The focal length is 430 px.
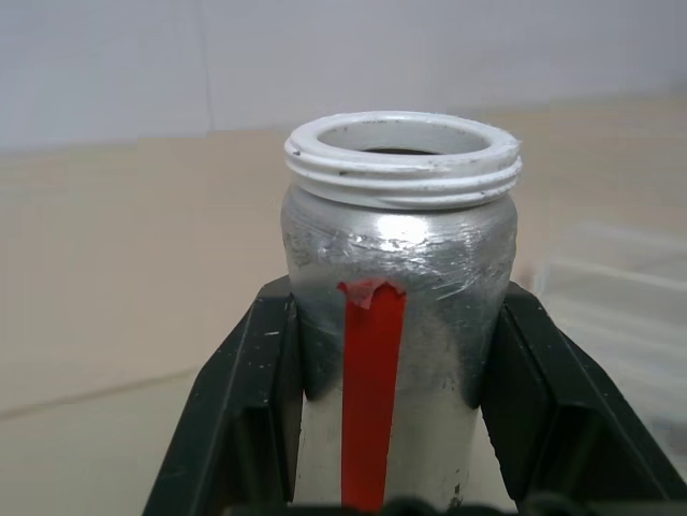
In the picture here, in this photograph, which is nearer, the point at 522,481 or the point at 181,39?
the point at 522,481

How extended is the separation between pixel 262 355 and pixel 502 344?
4.1cm

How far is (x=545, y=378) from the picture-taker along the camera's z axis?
0.204 ft

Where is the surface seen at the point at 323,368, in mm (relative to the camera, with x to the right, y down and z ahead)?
(-4, 19, 76)

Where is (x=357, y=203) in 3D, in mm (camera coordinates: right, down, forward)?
(2, -8, 62)

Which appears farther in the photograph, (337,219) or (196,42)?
(196,42)

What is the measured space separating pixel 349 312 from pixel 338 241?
0.011 metres

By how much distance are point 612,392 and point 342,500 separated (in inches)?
1.98

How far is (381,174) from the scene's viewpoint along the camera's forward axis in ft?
0.198

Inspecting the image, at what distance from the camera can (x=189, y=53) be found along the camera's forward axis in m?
0.496

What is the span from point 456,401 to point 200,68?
0.538 metres

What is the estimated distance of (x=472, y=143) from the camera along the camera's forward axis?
77 mm

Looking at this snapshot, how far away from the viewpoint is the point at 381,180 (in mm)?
61

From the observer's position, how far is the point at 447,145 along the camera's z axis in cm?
8.1

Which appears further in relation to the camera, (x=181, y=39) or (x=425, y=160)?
(x=181, y=39)

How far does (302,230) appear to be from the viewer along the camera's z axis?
2.70 inches

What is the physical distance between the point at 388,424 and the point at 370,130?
0.178ft

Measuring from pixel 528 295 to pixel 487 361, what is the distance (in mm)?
15

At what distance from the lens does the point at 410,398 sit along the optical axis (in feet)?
0.238

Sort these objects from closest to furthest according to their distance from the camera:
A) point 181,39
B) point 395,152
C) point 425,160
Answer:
point 425,160 < point 395,152 < point 181,39

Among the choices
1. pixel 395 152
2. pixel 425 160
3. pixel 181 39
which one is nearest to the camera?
pixel 425 160

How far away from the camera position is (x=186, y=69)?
1.651 ft

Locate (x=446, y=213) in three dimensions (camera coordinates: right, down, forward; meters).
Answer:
(0.015, -0.007, 0.063)
